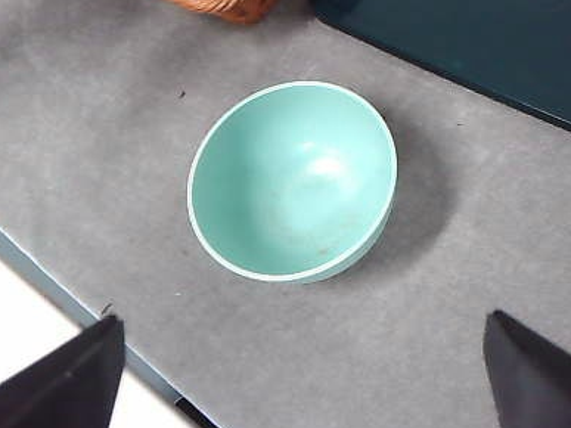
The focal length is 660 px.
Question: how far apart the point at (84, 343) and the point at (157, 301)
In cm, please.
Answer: Approximately 31.9cm.

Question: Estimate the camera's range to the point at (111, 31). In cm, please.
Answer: Its depth is about 52.4cm.

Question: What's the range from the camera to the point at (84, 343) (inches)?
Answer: Its depth is about 4.3in.

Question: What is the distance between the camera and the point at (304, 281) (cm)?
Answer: 35.4cm from the camera.

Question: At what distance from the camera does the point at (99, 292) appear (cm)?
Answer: Maybe 43.8cm.

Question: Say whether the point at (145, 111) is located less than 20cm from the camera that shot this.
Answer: No.

